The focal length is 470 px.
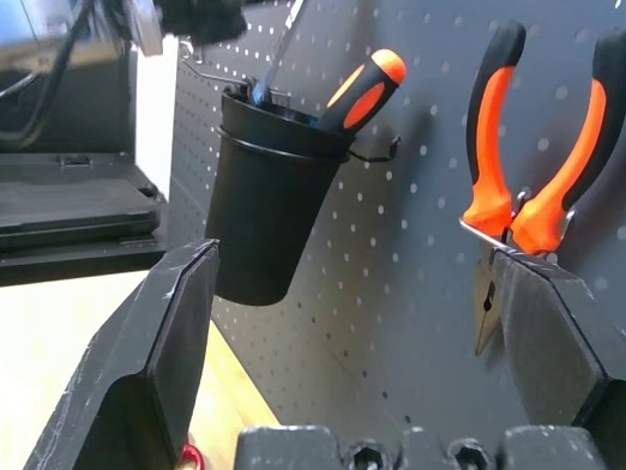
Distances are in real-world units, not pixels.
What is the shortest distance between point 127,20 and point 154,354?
242 millimetres

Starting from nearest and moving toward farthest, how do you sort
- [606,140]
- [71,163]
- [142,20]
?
[606,140] < [142,20] < [71,163]

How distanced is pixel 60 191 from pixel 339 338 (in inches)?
34.41

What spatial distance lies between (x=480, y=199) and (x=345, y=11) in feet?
0.660

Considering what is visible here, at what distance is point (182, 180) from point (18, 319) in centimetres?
26.7

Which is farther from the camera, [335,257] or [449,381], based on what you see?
[335,257]

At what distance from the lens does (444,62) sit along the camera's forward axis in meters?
0.271

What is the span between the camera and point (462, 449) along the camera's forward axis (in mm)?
61

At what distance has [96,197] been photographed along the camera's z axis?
3.323ft

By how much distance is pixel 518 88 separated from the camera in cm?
23.3

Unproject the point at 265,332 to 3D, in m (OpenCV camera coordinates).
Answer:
(-0.048, 0.099, 0.484)

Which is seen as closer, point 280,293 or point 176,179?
point 280,293

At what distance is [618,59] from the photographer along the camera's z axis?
16.7 cm

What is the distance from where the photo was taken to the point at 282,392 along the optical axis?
0.465 metres

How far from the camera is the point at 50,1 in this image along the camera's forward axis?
9.84 inches

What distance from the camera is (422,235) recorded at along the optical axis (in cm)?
29.4

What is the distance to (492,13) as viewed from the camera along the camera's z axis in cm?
24.3

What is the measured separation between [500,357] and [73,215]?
0.875 meters

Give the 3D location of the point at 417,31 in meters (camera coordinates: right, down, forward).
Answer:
(0.064, -0.124, 0.287)

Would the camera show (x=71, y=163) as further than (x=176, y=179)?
Yes

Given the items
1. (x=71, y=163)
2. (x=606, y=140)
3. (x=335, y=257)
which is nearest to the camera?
(x=606, y=140)

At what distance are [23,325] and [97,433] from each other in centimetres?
55.9

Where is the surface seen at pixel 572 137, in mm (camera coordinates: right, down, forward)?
(117, -44, 211)
